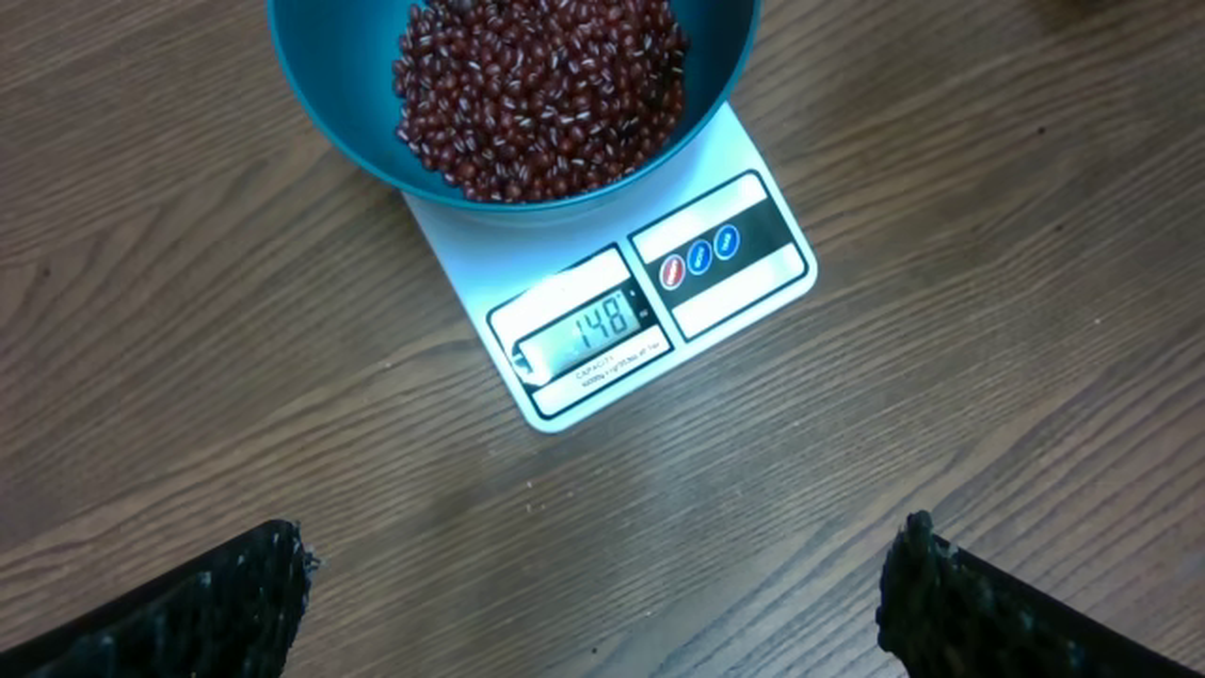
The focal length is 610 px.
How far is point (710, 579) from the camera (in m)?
0.282
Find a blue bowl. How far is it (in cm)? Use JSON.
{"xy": [336, 36], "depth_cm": 23.0}
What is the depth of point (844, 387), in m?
0.292
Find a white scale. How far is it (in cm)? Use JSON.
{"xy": [599, 298], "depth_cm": 27.7}
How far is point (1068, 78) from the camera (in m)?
0.311
